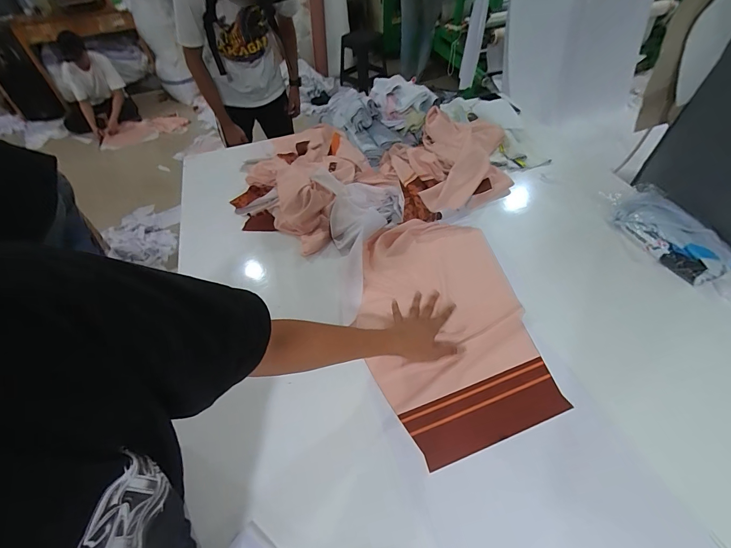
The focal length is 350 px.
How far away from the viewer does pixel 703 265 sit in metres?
0.747

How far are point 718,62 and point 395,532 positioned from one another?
106.1cm

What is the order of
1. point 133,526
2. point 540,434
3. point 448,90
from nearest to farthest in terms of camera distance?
point 133,526
point 540,434
point 448,90

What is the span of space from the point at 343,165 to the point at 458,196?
0.340 metres

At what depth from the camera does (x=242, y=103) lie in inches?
64.78

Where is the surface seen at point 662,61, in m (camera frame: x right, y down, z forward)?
(0.593, -0.426, 0.718)

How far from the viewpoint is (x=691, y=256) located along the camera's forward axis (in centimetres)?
75.4

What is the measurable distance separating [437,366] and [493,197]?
1.705 ft

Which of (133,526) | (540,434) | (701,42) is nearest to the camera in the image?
(133,526)

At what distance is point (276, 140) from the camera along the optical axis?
120.4cm

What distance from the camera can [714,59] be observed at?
2.362ft

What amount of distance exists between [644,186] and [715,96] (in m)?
0.219

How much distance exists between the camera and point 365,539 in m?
0.511

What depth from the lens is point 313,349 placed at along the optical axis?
494 millimetres

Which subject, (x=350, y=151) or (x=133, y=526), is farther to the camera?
(x=350, y=151)

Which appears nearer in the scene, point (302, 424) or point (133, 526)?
point (133, 526)

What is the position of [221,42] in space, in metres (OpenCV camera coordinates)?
(-0.619, -0.990, 1.475)

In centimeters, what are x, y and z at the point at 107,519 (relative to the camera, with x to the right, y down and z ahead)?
(-16.2, 15.3, 21.5)

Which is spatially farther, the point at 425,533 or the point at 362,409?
the point at 362,409

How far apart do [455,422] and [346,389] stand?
7.71 inches

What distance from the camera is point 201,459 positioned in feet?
1.930

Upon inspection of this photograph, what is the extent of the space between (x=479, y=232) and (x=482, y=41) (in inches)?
84.89

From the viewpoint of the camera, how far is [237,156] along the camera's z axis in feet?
3.938
